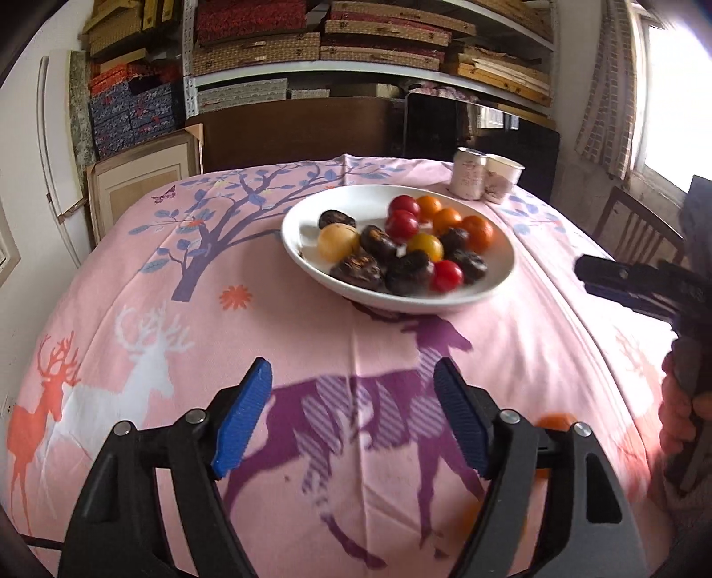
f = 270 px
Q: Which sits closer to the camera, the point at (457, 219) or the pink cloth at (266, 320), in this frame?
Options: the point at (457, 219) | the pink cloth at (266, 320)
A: the pink cloth at (266, 320)
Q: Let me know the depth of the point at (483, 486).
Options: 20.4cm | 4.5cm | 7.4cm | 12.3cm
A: 12.3cm
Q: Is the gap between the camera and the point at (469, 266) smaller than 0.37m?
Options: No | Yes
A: Yes
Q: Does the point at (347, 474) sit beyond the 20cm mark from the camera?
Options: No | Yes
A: No
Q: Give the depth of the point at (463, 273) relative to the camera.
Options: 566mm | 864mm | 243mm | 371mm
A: 243mm
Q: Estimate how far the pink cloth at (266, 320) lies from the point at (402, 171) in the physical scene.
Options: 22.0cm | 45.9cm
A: 45.9cm
